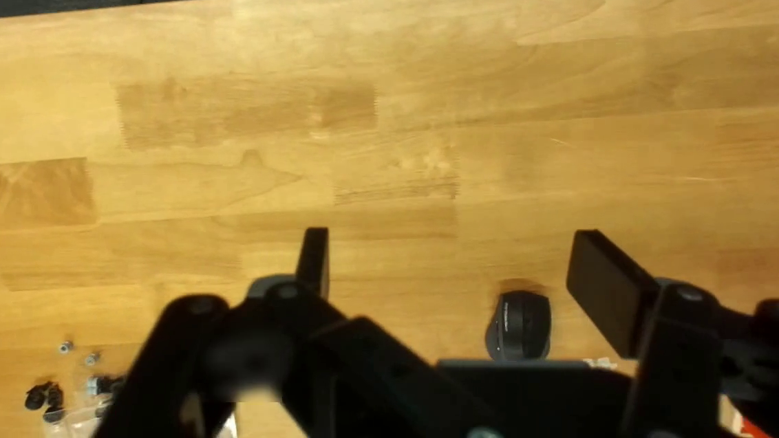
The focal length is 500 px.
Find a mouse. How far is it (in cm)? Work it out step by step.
Pixel: (519, 324)
Edge pixels: (488, 325), (550, 325)
Size in the image = 550 - 488 = 62 px
True size: about 6.8 cm
Depth = focal length * true size / size in the image = 500 * 6.8 / 62 = 54.8 cm
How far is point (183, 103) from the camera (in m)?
0.538
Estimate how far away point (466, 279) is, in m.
0.571
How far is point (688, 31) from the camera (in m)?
0.498
